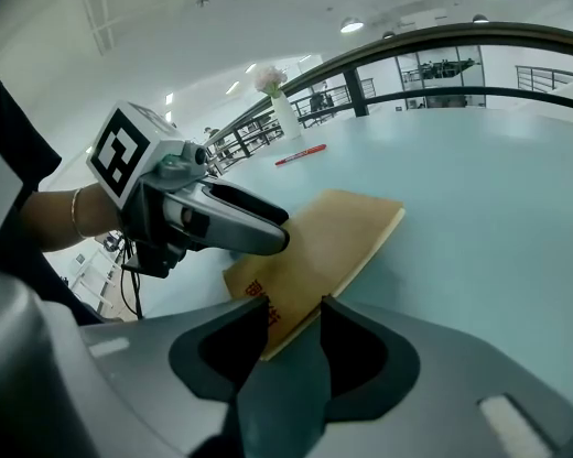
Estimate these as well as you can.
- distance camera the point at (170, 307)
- Roughly 194 mm.
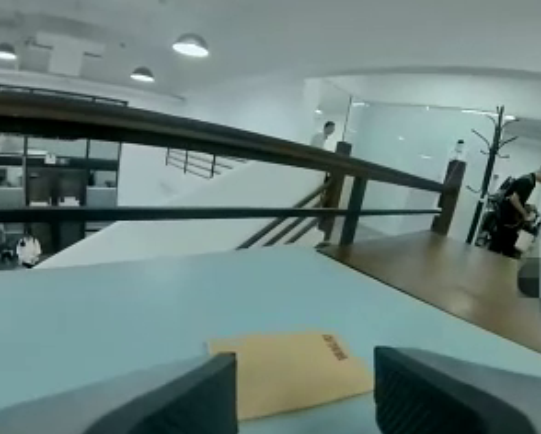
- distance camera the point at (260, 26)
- Roughly 4106 mm.
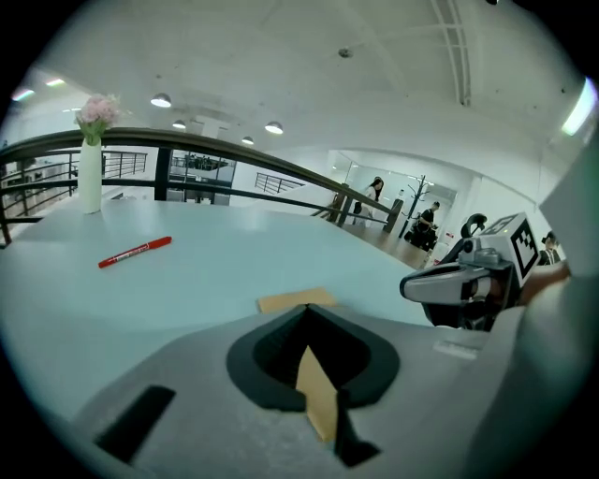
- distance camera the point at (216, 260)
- Roughly 235 mm.
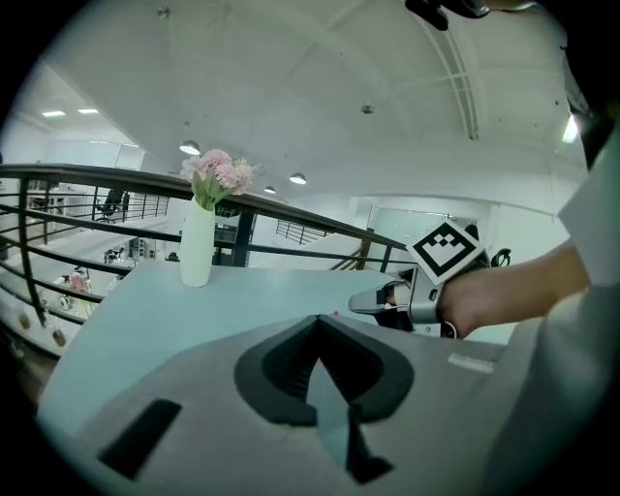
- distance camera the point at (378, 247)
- Roughly 4640 mm.
